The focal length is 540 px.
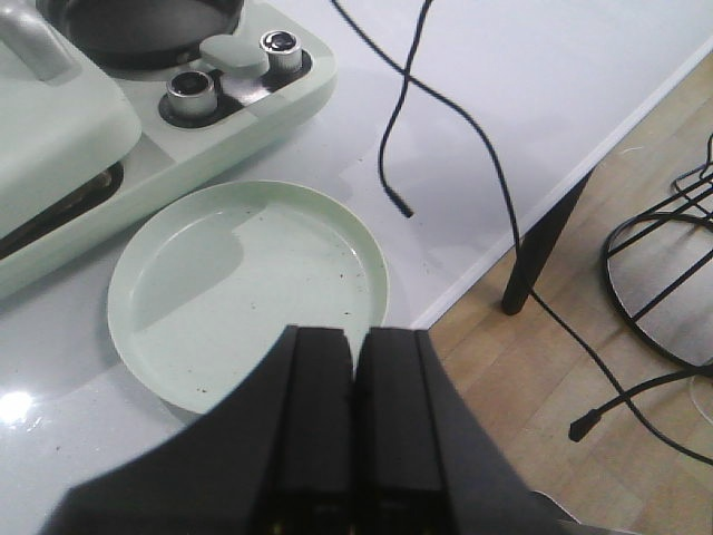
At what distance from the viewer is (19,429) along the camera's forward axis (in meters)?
0.324

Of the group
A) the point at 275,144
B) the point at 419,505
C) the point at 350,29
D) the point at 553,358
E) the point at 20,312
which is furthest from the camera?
the point at 553,358

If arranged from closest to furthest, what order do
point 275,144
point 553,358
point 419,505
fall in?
point 419,505
point 275,144
point 553,358

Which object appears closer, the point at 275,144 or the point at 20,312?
the point at 20,312

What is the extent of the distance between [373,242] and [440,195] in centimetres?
9.2

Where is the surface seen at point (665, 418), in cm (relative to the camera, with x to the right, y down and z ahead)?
(66.9, 38.1, 119.5)

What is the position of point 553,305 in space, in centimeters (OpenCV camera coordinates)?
(47.7, 15.4, 133.7)

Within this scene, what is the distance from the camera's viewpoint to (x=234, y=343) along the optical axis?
1.182 feet

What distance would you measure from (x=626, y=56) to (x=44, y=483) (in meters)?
0.644

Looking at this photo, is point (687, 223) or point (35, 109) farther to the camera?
point (687, 223)

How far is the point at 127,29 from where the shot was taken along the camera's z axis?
0.468 meters

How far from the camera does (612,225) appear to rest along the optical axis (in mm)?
1502

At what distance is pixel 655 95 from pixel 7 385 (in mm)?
612

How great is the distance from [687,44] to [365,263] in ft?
1.604

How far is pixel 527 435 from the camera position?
114.5 centimetres

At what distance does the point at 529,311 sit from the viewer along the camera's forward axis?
4.325 feet

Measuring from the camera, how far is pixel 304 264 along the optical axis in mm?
401

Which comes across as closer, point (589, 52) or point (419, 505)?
point (419, 505)

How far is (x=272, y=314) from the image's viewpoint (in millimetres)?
375

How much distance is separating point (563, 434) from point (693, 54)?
81.9 centimetres

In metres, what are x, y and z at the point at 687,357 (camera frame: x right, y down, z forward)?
(0.774, 0.268, 1.290)

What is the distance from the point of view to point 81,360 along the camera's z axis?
0.351 m

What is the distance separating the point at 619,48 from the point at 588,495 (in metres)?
0.873
